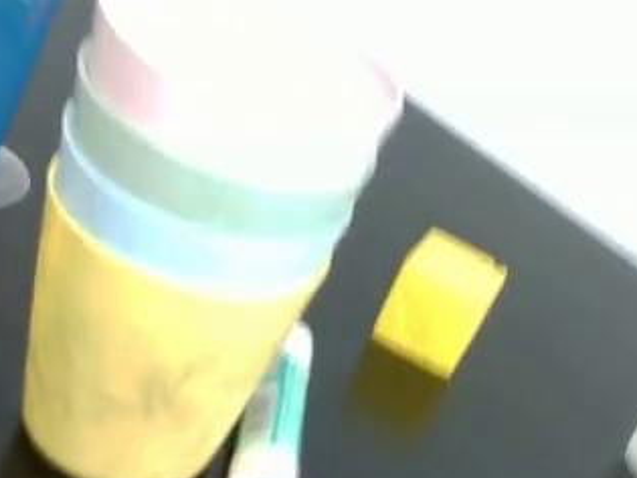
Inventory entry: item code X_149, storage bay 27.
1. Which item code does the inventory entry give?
The item code is X_149.
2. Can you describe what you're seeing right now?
I see a tilted, blurry view of a stack of pastel cups on a dark surface, with a small yellow block and a white and teal object beside it.
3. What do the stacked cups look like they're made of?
They look like they're made of plastic.
4. What's the depth of the point at (269, 432) in this frame (centimeters)?
34.2 cm
